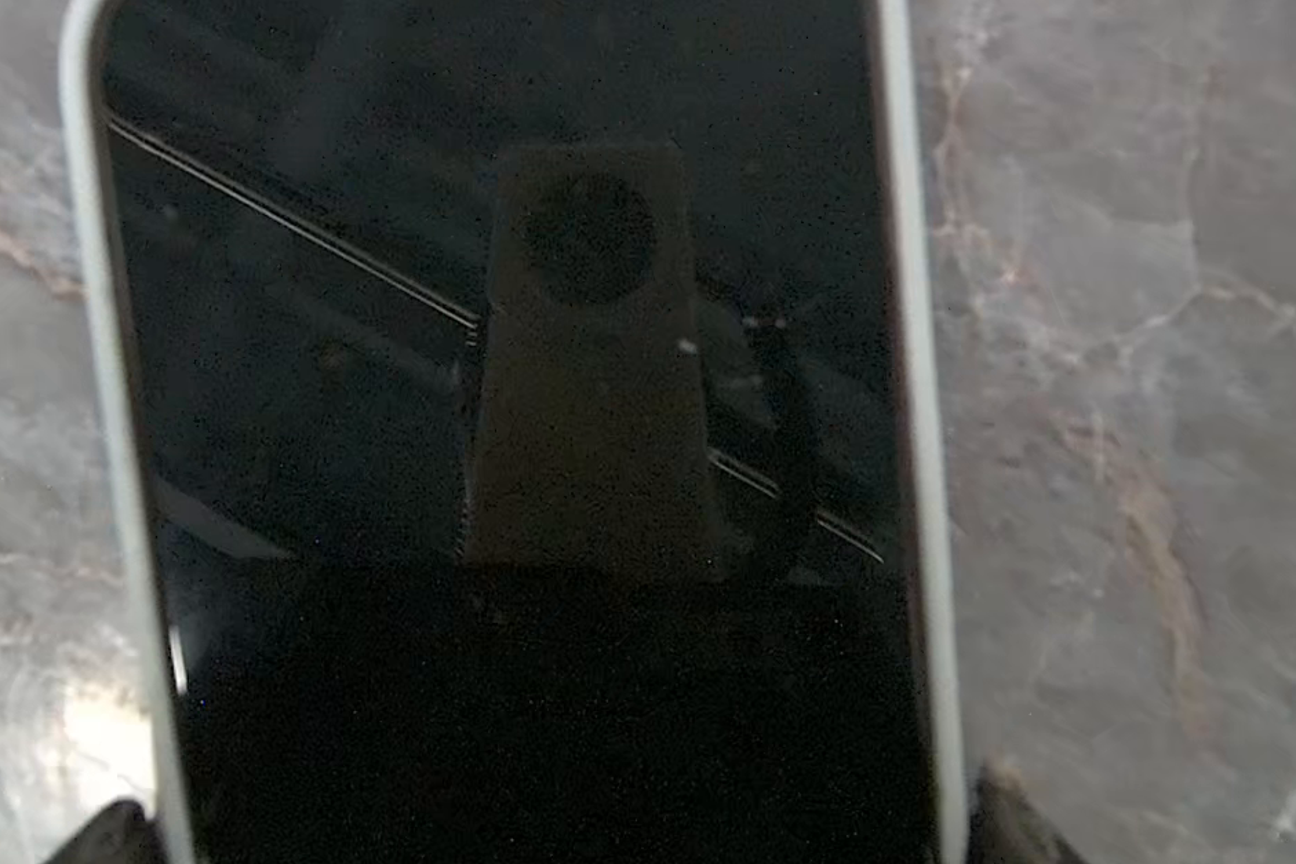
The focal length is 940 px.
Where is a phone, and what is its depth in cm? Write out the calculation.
Pixel: (497, 160)
Endpoints: (130, 568), (942, 497)
Apparent size = sqrt((942 - 130)**2 + (568 - 497)**2) = 815 px
True size ~ 8.3 cm
Distance = focal length * true size / apparent size = 940 * 8.3 / 815 = 9.6 cm
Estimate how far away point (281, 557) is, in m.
0.096
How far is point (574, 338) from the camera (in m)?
0.094
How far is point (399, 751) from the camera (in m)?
0.095
